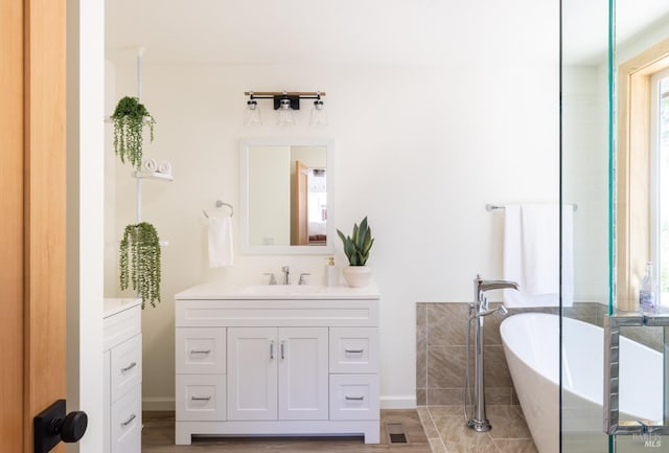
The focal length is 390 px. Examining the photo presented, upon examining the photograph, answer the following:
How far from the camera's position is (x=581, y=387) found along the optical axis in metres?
0.84

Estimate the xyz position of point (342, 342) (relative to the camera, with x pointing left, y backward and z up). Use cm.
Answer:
(-5, -243, -72)

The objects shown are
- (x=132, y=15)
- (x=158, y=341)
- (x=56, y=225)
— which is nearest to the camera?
(x=56, y=225)

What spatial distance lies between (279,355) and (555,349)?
73.1 inches

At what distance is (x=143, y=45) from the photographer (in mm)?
2645

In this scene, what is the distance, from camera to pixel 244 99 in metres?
2.97

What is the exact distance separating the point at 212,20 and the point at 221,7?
167 millimetres

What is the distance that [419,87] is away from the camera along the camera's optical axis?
117 inches

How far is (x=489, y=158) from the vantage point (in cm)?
299

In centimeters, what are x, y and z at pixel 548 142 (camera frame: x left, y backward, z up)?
(-162, -298, 63)

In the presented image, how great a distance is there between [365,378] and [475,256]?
1256 mm

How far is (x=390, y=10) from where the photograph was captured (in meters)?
2.24

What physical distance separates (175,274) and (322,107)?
1.66 metres

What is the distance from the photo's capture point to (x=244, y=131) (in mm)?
2965

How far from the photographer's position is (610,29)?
72cm

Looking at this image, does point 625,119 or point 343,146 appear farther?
point 343,146

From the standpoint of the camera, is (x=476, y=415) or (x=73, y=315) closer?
(x=73, y=315)

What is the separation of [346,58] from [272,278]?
170 centimetres

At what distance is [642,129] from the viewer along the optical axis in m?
0.71

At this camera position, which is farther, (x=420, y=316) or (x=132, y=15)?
(x=420, y=316)

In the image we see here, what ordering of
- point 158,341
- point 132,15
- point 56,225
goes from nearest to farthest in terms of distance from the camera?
point 56,225 < point 132,15 < point 158,341

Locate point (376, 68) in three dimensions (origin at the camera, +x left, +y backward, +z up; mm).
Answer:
(-319, -2961, 1188)

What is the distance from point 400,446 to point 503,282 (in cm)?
122
